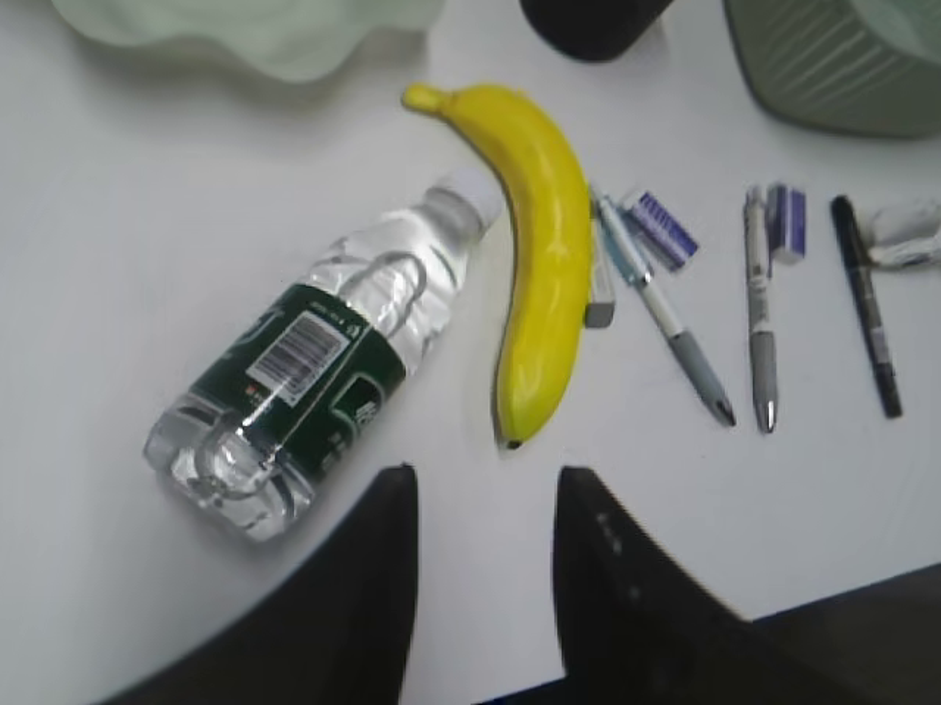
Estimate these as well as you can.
The width across the bottle at (259, 429) works out to 56 mm.
To grasp the eraser at (668, 241), the gripper must open about 22 mm.
The segment joining the eraser at (668, 241) and the yellow banana at (507, 128) has a length of 110 mm.
End to end, the eraser at (668, 241) spans about 49 mm.
Looking through the camera, the white cap is about 361 mm away.
